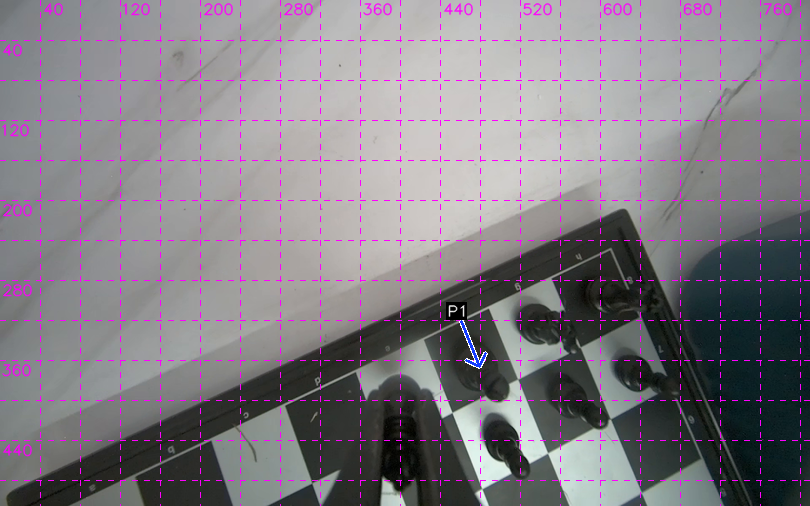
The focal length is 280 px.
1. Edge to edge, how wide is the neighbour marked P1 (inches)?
about 0.7 inches
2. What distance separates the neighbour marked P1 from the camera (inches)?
about 4.9 inches
